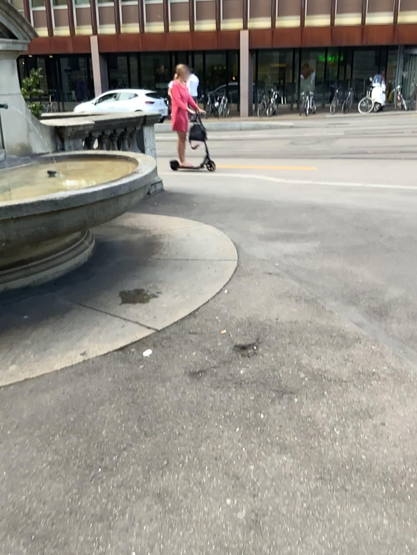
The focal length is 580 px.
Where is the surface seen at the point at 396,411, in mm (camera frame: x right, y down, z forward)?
(883, 630, 2703)

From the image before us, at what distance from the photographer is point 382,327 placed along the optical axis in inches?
142

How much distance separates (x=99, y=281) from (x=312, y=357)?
6.20 ft

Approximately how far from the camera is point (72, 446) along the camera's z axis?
2517mm

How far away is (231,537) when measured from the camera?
1997mm

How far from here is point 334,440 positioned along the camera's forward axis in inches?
98.5

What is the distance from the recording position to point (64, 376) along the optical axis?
311 centimetres

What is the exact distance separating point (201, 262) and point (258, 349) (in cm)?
162

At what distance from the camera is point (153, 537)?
79.0 inches

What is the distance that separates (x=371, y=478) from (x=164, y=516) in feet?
2.69

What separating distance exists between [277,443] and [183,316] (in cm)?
148

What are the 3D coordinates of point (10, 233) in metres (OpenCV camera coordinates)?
(-1.24, -0.28, 3.64)

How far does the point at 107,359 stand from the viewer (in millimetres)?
3276

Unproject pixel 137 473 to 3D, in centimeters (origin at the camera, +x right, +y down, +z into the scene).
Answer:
(-29, 79, 234)

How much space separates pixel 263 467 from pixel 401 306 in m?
2.02

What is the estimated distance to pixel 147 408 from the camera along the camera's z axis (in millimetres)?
2797

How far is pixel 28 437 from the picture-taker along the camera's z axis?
2.57 meters
